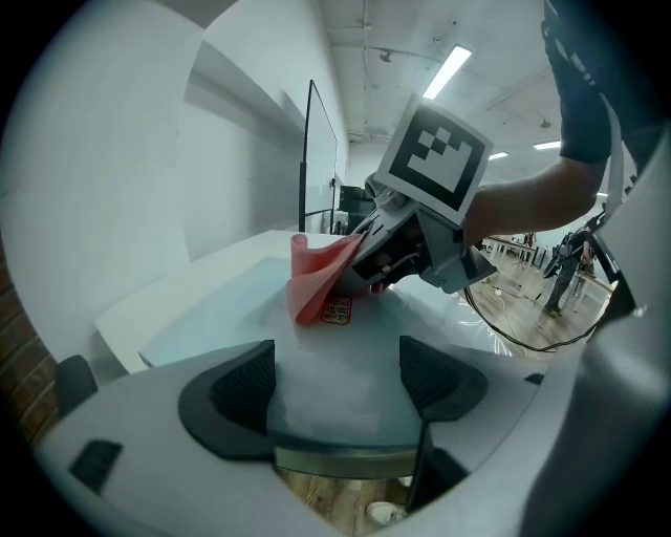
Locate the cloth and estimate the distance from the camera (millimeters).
x=316, y=278, 142 mm
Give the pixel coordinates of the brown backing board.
can't see any brown backing board
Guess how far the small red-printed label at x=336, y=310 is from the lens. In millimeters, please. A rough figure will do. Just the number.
160
